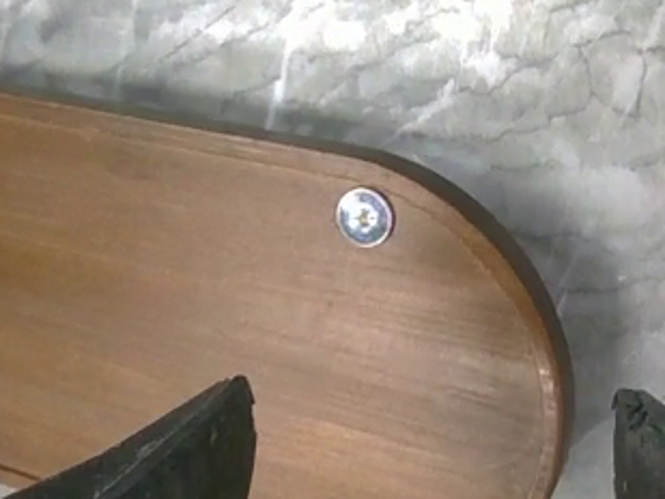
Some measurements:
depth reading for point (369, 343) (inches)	7.4
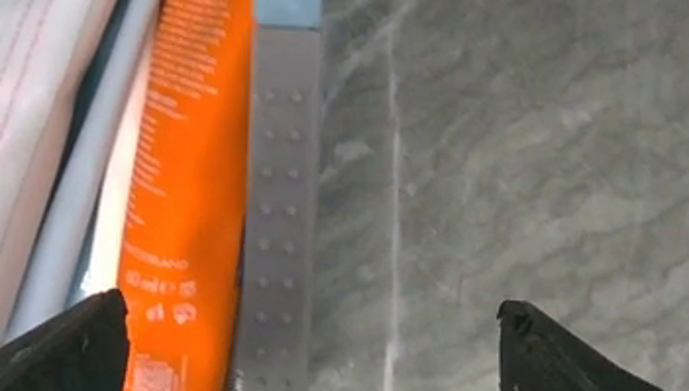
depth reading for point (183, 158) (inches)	7.7
